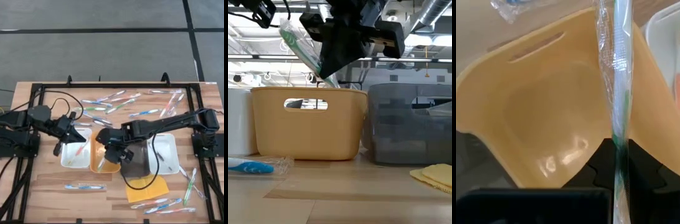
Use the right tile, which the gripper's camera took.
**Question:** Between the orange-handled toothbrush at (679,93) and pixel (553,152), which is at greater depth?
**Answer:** the orange-handled toothbrush at (679,93)

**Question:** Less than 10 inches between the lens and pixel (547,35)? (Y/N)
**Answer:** Y

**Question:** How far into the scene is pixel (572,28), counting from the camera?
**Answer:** about 6.0 inches

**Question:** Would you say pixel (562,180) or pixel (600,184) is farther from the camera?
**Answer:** pixel (562,180)

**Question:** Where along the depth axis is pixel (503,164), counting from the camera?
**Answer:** about 6.1 inches

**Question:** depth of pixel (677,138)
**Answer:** about 6.9 inches

